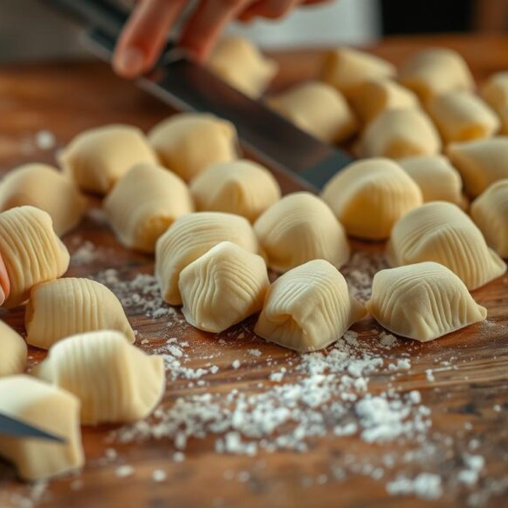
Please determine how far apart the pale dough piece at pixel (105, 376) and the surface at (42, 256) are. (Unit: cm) Around 7.4 centimetres, point to point.
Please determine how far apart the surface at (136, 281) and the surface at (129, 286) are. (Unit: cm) Around 0.4 centimetres, point to point.
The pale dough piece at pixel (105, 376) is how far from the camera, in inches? Around 17.3 inches.
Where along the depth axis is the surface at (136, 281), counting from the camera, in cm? About 53.5 centimetres from the camera.
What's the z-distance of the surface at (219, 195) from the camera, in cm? It's 56.3 centimetres away.
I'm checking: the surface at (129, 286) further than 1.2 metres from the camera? no
